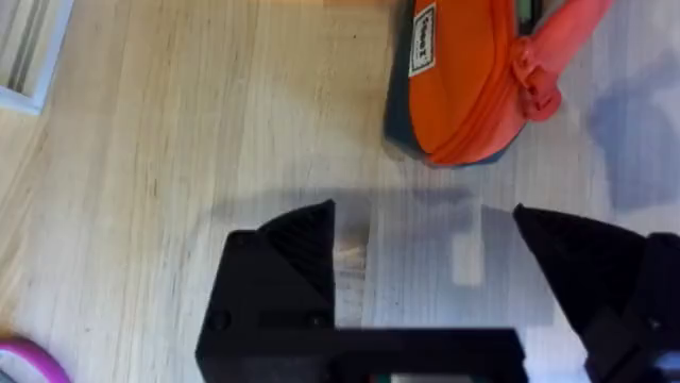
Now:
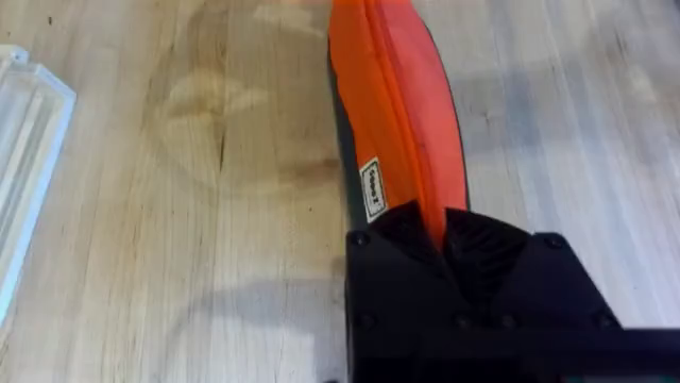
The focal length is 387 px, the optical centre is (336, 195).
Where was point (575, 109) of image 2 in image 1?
out of view
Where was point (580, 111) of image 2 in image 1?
out of view
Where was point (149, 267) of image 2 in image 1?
[183, 76]
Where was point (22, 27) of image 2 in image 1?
out of view
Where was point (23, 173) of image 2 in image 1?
out of view
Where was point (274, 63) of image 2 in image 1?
out of view
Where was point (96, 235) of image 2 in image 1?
[130, 37]
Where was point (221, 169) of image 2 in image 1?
out of view
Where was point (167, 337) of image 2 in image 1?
[198, 146]
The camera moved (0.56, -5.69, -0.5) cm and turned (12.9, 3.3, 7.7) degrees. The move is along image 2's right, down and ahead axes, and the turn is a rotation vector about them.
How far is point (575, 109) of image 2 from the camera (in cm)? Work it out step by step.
Match in image 1: out of view, so can't triangulate
Depth by eye: about 31.5 cm
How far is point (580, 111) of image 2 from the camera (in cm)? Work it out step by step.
Match in image 1: out of view, so can't triangulate
Depth by eye: about 31.4 cm
